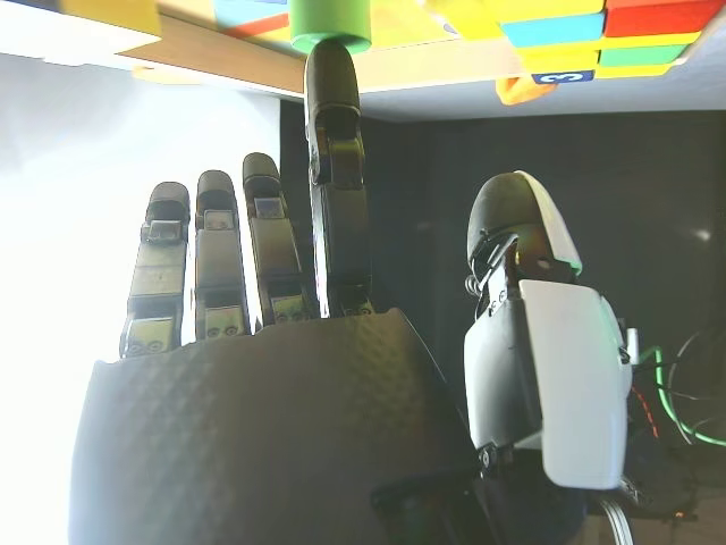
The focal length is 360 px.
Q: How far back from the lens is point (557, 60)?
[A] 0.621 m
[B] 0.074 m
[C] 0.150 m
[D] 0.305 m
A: C
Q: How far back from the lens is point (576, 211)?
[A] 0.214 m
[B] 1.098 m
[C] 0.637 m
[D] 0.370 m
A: C
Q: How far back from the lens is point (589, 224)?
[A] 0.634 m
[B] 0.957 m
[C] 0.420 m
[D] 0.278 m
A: A
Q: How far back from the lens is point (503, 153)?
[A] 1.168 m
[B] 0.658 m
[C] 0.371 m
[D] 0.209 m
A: B
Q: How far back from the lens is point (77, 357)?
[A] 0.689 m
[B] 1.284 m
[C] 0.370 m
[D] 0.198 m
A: C
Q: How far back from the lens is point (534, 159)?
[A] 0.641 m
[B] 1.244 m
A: A
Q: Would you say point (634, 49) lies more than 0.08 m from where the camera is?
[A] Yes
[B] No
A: A
